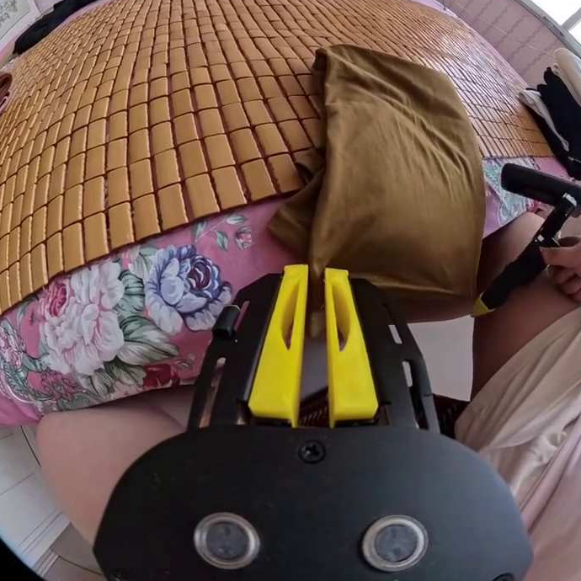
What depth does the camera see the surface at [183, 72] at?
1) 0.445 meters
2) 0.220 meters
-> 2)
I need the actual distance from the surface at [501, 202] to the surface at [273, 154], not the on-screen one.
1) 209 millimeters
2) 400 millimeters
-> 2)
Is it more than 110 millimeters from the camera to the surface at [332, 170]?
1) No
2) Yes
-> 2)
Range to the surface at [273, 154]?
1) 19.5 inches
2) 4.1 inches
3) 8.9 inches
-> 3)
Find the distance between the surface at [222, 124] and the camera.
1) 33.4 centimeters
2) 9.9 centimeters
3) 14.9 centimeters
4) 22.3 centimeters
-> 4)
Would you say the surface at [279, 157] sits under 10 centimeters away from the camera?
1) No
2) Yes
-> 1)
